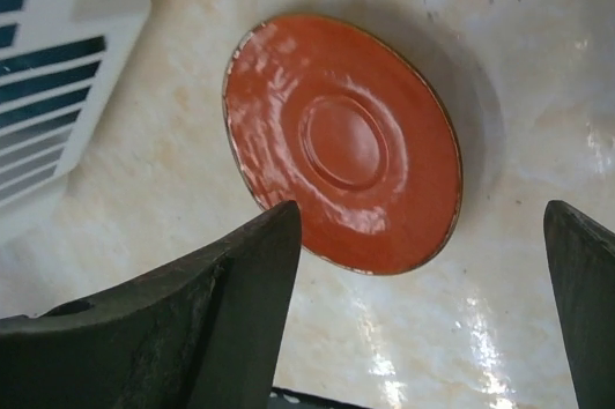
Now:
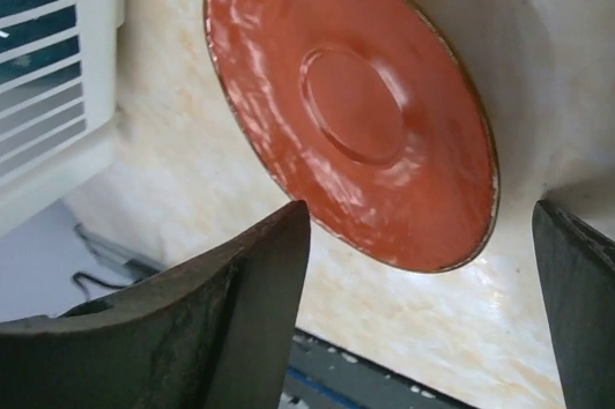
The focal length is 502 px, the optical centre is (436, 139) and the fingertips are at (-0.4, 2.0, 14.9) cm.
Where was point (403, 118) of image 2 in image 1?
[386, 151]
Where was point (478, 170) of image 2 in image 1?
[446, 187]
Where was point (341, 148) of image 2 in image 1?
[328, 178]
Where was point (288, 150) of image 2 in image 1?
[279, 182]
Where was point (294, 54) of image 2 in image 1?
[305, 103]
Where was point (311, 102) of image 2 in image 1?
[308, 141]
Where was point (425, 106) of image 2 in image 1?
[408, 141]
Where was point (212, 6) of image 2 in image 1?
[239, 65]
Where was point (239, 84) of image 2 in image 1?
[247, 127]
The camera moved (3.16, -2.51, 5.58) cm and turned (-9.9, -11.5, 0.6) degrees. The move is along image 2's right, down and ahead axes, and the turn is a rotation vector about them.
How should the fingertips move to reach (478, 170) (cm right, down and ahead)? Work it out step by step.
In image 1: (446, 187)
Lens distortion: small
With the camera's turn undone = (446, 187) rotated by (9.9, 11.5, -0.6) degrees = (549, 99)
Disparity in x = 549 − 478 = 71 px
Pixels from centre = 549 − 436 = 113 px
Depth = (focal length × move right − pixels from centre × move ahead) ÷ disparity = (502 × 3.16 − 113 × 5.58) ÷ 71 = (1586.32 − 630.54) ÷ 71 = 955.78 ÷ 71 = 13.5 cm
Right of the camera = (x − centre x) × depth ÷ focal length = (478 − 436) × 13.5 ÷ 502 = 1.1 cm
Down from the camera = (y − centre y) × depth ÷ focal length = (170 − 139) × 13.5 ÷ 502 = 0.8 cm
From the fingertips = (right, down, depth) − fingertips = (1.1, 0.8, 13.5) − (-0.4, 2.0, 14.9) = (1.5, -1.2, -1.4) cm
Between the fingers? no
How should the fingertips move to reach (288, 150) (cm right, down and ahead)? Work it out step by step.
In image 1: (279, 182)
Lens distortion: small
With the camera's turn undone = (279, 182) rotated by (9.9, 11.5, -0.6) degrees = (385, 96)
Disparity in x = 385 − 288 = 97 px
Pixels from centre = 385 − 436 = -51 px
Depth = (focal length × move right − pixels from centre × move ahead) ÷ disparity = (502 × 3.16 − (-51) × 5.58) ÷ 97 = (1586.32 − (-284.58)) ÷ 97 = 1870.9 ÷ 97 = 19.3 cm
Right of the camera = (x − centre x) × depth ÷ focal length = (288 − 436) × 19.3 ÷ 502 = -5.7 cm
Down from the camera = (y − centre y) × depth ÷ focal length = (150 − 139) × 19.3 ÷ 502 = 0.4 cm
From the fingertips = (right, down, depth) − fingertips = (-5.7, 0.4, 19.3) − (-0.4, 2.0, 14.9) = (-5.3, -1.6, 4.4) cm
Between the fingers? no
